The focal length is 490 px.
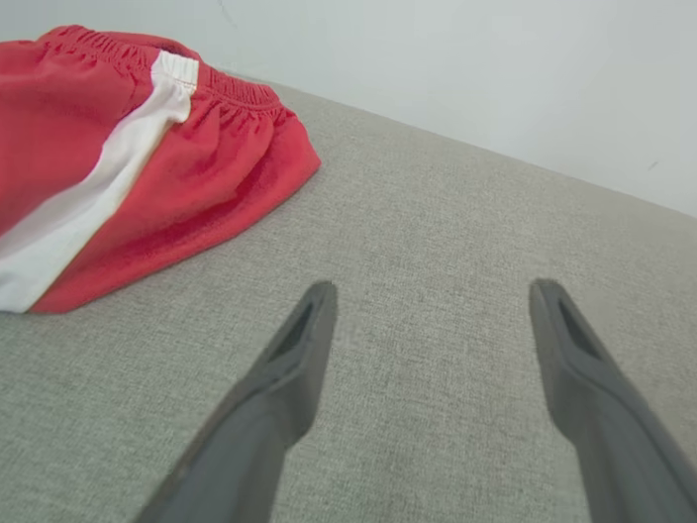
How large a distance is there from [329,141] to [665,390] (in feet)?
0.946

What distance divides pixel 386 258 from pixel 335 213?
4.7cm

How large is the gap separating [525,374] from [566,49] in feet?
1.594

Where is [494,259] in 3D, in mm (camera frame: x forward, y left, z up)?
(284, -89, 2)

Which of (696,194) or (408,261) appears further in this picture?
(696,194)

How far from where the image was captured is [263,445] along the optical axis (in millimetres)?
77

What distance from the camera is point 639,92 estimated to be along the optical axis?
1.799ft

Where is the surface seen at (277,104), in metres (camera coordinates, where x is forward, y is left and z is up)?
(0.321, 0.044, 0.100)

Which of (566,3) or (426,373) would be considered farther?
(566,3)

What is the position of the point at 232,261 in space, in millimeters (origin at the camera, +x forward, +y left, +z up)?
(249, 57, -1)

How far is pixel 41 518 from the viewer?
0.528ft

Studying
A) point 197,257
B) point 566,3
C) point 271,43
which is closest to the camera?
point 197,257

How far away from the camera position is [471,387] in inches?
8.25

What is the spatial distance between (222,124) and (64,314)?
0.122 meters

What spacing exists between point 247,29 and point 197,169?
0.457 meters

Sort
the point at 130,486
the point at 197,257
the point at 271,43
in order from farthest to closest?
the point at 271,43 > the point at 197,257 > the point at 130,486

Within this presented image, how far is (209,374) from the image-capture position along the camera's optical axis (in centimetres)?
20.2

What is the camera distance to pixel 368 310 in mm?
236

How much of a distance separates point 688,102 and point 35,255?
0.665 metres

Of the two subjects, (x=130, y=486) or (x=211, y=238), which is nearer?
(x=130, y=486)

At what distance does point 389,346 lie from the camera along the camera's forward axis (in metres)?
0.222

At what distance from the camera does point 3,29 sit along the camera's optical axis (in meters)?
0.711

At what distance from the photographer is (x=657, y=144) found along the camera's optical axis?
57.0 centimetres
